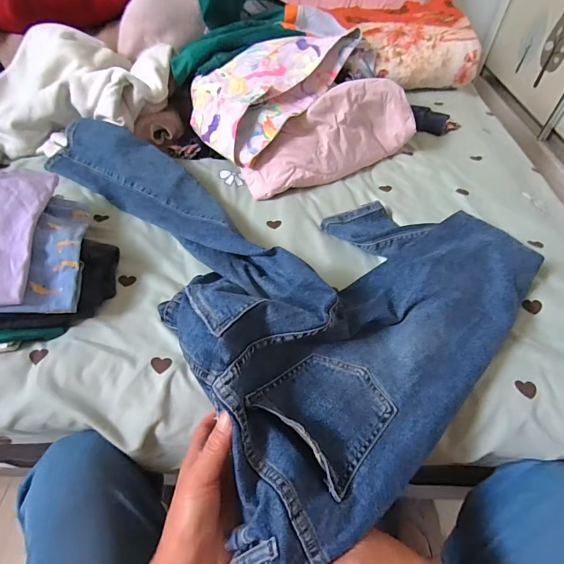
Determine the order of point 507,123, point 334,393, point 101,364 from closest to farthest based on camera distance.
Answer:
point 334,393, point 101,364, point 507,123

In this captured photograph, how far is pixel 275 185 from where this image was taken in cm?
67.3

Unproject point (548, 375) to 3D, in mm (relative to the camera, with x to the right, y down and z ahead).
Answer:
(330, 116, 447)

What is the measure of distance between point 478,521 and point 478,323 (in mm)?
235

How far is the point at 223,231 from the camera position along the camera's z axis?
53.4cm

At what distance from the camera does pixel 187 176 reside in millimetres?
671

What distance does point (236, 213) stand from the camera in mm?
659

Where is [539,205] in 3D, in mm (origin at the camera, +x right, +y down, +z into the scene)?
(531, -159, 744)

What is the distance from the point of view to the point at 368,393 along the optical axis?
0.398 m

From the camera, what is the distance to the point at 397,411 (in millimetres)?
382

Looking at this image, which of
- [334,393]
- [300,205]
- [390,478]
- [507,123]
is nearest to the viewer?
[390,478]

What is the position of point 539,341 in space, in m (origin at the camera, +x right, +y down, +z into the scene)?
(0.345, 0.079, 0.483)

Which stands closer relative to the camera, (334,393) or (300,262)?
(334,393)

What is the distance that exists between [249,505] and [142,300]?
31.8 cm

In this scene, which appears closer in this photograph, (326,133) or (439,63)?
(326,133)

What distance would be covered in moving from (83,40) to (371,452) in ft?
3.169

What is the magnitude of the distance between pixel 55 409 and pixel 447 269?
524 millimetres

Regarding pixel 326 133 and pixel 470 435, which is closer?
pixel 470 435

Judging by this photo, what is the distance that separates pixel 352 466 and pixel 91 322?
0.372m

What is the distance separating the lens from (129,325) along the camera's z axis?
0.479 m

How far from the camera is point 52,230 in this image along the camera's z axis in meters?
0.511

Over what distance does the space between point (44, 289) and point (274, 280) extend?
0.954ft

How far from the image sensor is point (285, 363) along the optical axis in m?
0.413
